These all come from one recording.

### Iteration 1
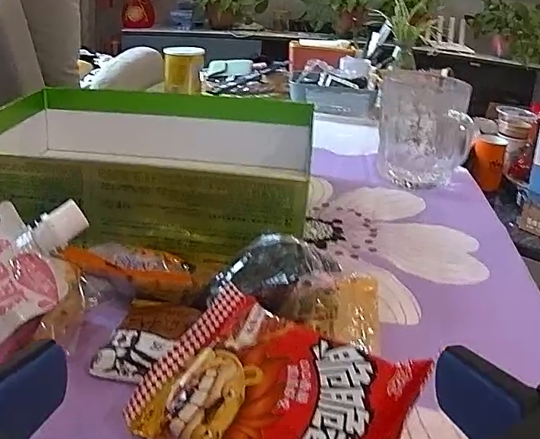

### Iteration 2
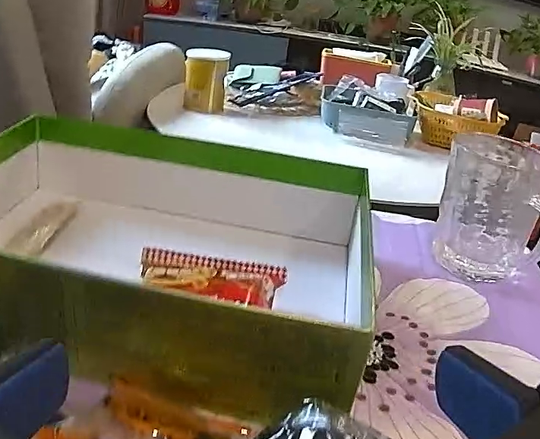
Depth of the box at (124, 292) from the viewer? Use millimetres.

243 millimetres

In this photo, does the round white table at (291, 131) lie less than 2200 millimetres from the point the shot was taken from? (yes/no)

yes

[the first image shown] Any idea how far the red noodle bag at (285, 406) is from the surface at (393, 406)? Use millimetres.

42 millimetres

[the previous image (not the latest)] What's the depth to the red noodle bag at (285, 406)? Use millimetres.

210 millimetres

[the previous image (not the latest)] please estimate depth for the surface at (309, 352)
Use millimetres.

230 millimetres

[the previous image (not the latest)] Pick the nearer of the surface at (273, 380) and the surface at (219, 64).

the surface at (273, 380)

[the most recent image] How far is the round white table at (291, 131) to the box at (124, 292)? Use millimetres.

825 millimetres

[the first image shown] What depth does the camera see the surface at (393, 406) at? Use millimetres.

209 millimetres

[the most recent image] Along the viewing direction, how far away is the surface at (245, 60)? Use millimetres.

2451 millimetres

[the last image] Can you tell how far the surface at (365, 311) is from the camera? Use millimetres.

263 millimetres

